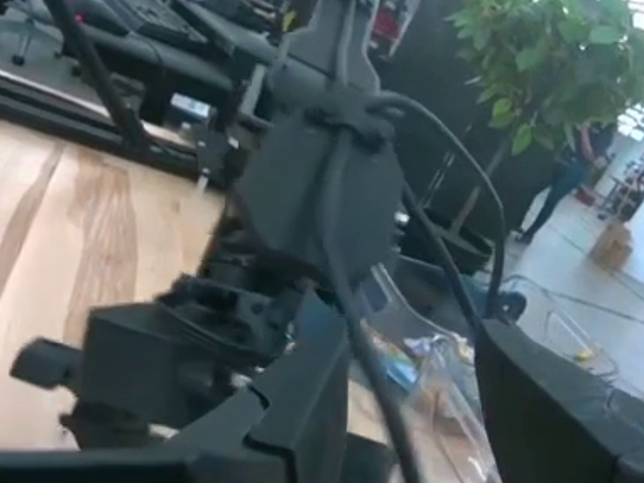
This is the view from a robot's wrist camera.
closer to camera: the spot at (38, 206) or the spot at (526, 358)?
Pretty sure it's the spot at (526, 358).
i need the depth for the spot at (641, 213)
I'd estimate 4.708 metres.
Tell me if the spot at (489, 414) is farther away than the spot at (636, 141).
no
